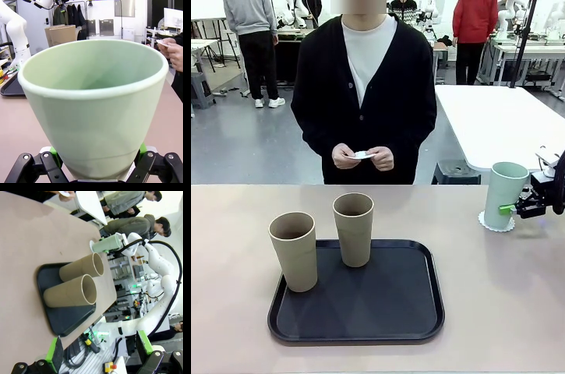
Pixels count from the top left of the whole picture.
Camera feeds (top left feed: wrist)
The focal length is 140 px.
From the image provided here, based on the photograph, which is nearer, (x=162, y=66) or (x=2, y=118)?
(x=162, y=66)

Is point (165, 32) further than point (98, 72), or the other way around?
point (165, 32)

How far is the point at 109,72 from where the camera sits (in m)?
0.112

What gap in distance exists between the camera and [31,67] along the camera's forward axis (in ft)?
0.268

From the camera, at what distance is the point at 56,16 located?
342.8cm

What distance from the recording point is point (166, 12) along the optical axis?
2.215 meters

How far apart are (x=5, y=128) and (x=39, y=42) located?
4.219 m

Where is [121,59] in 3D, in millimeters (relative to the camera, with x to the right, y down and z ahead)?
(23, -25, 104)

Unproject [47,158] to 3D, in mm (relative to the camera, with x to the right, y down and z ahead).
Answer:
(-33, 49, 92)

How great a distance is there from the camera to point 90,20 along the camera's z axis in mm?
3712

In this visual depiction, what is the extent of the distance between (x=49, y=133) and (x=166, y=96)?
1.094 feet

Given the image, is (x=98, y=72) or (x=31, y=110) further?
(x=31, y=110)

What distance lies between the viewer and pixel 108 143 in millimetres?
64

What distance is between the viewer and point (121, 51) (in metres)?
0.102

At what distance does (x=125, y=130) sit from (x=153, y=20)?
4.696 meters

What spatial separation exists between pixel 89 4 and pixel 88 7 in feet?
0.373

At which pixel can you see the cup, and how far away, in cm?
(95, 103), 4.9 cm

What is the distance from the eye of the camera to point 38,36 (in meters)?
3.809
